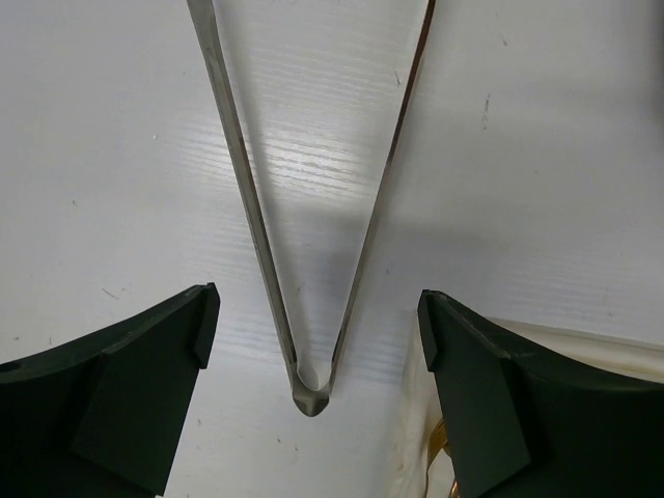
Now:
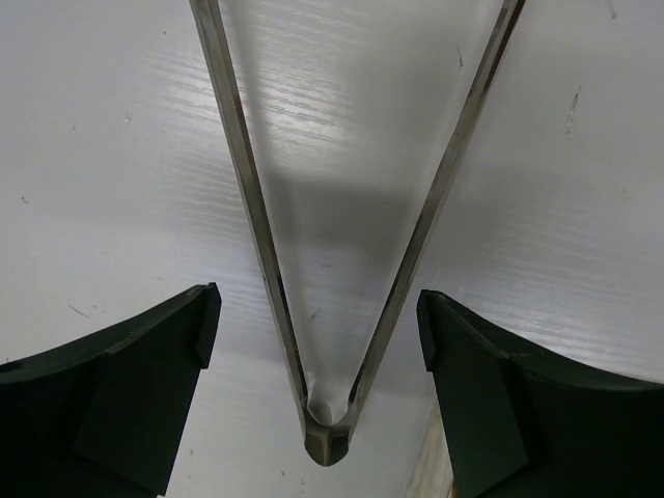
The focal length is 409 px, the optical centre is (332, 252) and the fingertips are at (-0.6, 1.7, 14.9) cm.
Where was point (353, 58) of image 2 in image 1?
[320, 86]
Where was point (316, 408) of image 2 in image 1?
[305, 373]
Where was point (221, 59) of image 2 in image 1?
[223, 87]
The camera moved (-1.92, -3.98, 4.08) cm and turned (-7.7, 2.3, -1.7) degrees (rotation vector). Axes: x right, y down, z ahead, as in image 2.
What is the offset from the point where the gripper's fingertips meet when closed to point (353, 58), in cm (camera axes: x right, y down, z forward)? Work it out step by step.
In image 1: (320, 86)
Lens distortion: small
Without the rotation = (320, 86) rotated by (7.7, -2.3, 1.7) degrees = (308, 17)
Shift in x = 308 − 353 = -45 px
Pixels from centre = 308 − 332 = -24 px
Depth = (focal length × move right − pixels from centre × move ahead) / shift = (409 × (-1.92) − (-24) × 4.08) / (-45) = (-785.28 − (-97.92)) / (-45) = -687.36 / (-45) = 15.3 cm
Right of the camera = (x − centre x) × depth / focal length = (353 − 332) × 15.3 / 409 = 0.8 cm
Down from the camera = (y − centre y) × depth / focal length = (58 − 252) × 15.3 / 409 = -7.3 cm
Offset = (right, down, depth) − fingertips = (0.8, -7.3, 15.3) − (-0.6, 1.7, 14.9) = (1.4, -9.0, 0.4) cm
Between the fingers? no
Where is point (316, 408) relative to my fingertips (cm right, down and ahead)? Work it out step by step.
In image 1: (305, 373)
Lens distortion: small
Without the rotation = (305, 373) rotated by (7.7, -2.3, 1.7) degrees = (287, 314)
Shift in y = 314 − 408 = -94 px
Pixels from centre = 314 − 252 = 62 px
Depth = (focal length × move down − pixels from centre × move ahead) / shift = (409 × (-3.98) − 62 × 4.08) / (-94) = (-1627.82 − 252.96) / (-94) = -1880.78 / (-94) = 20.0 cm
Right of the camera = (x − centre x) × depth / focal length = (316 − 332) × 20.0 / 409 = -0.8 cm
Down from the camera = (y − centre y) × depth / focal length = (408 − 252) × 20.0 / 409 = 7.6 cm
Offset = (right, down, depth) − fingertips = (-0.8, 7.6, 20.0) − (-0.6, 1.7, 14.9) = (-0.2, 5.9, 5.1) cm
Between the fingers? no
